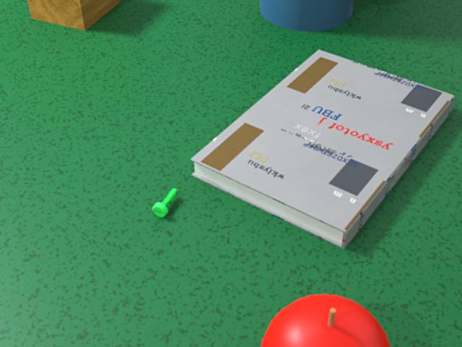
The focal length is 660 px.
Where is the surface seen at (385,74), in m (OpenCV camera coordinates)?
(0.122, -0.077, 0.517)

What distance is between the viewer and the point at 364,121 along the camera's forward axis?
1.546 ft

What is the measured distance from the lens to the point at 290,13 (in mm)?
591

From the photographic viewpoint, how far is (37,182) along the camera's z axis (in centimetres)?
44.9

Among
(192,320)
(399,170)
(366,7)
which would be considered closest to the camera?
(192,320)

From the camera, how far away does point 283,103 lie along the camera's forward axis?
49.0 centimetres

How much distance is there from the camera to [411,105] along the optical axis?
1.594 feet

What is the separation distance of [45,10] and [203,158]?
266 millimetres

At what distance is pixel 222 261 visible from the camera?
15.50 inches

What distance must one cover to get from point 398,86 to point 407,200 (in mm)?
113

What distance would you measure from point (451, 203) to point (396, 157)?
4.6 cm

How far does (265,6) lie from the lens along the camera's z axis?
60.9cm

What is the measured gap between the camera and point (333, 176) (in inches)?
16.84

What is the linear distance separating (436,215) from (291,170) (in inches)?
3.82

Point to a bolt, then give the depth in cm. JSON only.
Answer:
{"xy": [162, 206], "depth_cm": 41.7}

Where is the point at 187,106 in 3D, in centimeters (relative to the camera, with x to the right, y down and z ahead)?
(-3.4, -5.2, 51.3)

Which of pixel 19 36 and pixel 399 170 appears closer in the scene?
pixel 399 170

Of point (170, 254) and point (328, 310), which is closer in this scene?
point (328, 310)
